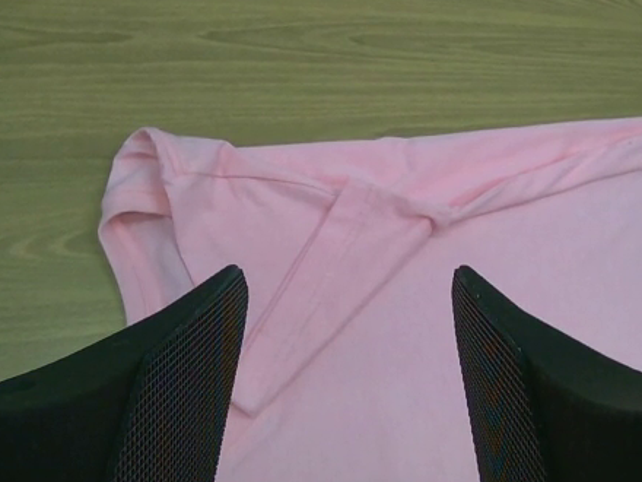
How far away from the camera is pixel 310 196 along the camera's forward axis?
0.406 m

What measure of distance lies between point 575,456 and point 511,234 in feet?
1.260

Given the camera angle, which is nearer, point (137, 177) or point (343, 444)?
point (343, 444)

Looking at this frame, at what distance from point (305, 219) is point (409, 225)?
0.075 metres

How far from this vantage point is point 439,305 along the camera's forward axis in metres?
0.393

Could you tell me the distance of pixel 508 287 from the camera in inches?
16.04

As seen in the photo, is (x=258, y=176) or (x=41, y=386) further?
(x=258, y=176)

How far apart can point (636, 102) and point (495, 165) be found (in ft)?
0.610

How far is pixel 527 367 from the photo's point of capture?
3.19 inches

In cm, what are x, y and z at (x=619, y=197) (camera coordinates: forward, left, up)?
(45.7, -25.0, 3.6)

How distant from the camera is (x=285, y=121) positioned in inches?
16.82

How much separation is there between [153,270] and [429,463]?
0.682 feet

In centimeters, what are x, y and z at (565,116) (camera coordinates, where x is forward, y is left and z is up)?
(48.3, -21.7, 11.0)

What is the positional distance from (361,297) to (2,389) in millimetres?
313

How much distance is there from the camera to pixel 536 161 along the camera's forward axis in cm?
45.2

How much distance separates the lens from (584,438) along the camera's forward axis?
0.057m

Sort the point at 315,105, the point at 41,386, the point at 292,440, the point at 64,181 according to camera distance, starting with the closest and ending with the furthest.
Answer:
the point at 41,386 → the point at 292,440 → the point at 64,181 → the point at 315,105

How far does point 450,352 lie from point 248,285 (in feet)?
0.461

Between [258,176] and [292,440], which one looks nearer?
[292,440]

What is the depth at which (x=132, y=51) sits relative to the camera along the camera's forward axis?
426mm

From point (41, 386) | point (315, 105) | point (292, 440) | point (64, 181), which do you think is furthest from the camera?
point (315, 105)

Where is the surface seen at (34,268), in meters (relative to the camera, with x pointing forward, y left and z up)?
(0.357, 0.171, -0.016)

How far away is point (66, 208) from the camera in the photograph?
1.227 ft
